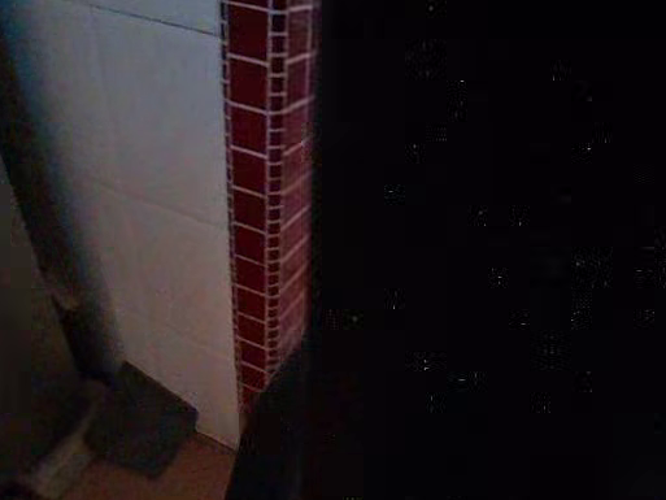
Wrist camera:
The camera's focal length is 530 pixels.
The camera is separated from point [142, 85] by 24.8 inches.
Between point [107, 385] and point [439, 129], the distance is 40.6 inches.
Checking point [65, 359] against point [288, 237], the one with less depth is point [288, 237].
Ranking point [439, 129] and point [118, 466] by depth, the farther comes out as point [118, 466].
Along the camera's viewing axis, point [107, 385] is 37.8 inches out.
